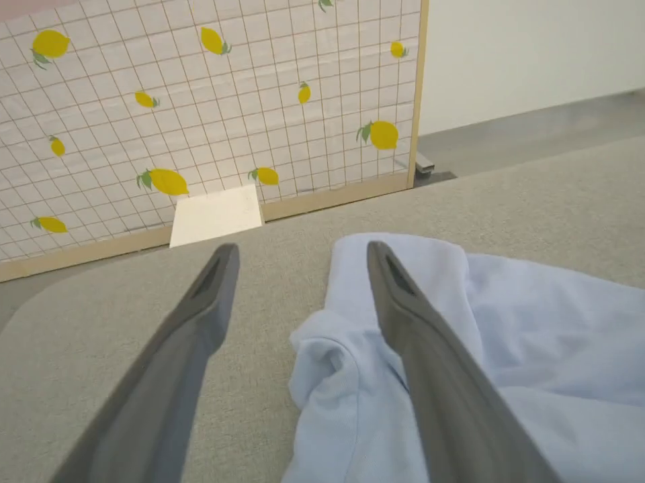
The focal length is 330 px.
How far is pixel (31,86) from where the picture was taken?
59.0 centimeters.
Is the distance from the camera to pixel (215,33) greater than the distance to pixel (144,158)? Return a boolean.
False
Checking: how far is pixel (414,50) from my camera right now?
77.9 centimeters.
Is distance camera to pixel (503,39) smaller than 80 centimeters? Return a boolean.
False
